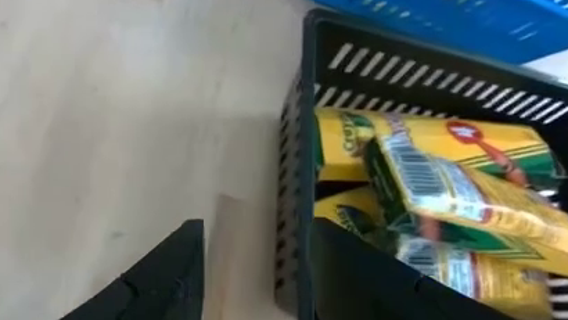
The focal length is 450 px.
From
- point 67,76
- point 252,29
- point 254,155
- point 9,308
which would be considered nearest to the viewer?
point 9,308

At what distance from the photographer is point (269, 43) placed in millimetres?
218

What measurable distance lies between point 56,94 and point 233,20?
8.9cm

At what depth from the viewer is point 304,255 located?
0.133m

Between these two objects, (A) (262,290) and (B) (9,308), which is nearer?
(B) (9,308)

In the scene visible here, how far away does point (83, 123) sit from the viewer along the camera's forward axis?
0.551 feet

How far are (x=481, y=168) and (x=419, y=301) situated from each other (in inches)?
5.34

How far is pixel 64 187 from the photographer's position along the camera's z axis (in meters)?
0.157

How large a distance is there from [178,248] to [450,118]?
0.513 feet

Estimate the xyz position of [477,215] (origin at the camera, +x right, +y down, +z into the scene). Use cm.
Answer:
(6.4, 1.9, 16.0)

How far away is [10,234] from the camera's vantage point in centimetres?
14.4

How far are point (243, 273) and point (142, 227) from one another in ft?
0.141

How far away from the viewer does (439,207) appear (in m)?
0.152

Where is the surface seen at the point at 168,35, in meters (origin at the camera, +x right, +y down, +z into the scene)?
(-0.052, -0.055, 0.197)

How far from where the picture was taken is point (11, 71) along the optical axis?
163mm

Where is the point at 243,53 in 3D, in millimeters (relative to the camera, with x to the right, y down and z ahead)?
(-19, -49, 210)

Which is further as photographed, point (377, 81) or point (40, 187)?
point (377, 81)

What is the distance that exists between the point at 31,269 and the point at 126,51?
0.313 feet

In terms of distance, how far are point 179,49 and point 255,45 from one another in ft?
0.123

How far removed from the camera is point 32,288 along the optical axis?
142 mm

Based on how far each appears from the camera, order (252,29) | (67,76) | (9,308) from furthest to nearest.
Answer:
(252,29), (67,76), (9,308)

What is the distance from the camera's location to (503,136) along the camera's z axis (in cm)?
19.9

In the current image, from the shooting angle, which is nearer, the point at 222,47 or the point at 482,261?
the point at 482,261
